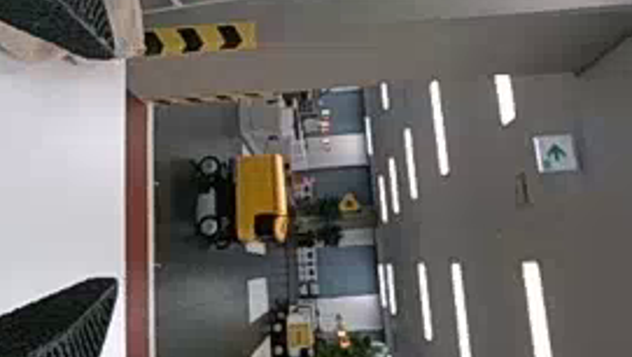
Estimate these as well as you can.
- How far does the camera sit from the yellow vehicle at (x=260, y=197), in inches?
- Roughly 167.7 inches
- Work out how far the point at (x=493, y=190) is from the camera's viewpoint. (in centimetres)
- Roughly 490.7 centimetres
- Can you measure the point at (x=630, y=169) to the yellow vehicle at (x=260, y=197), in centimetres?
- Roughly 266.3 centimetres
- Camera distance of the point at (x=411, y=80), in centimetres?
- Roughly 303.6 centimetres
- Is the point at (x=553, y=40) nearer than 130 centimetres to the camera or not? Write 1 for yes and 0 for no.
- 0
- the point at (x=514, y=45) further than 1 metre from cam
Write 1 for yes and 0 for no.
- 1
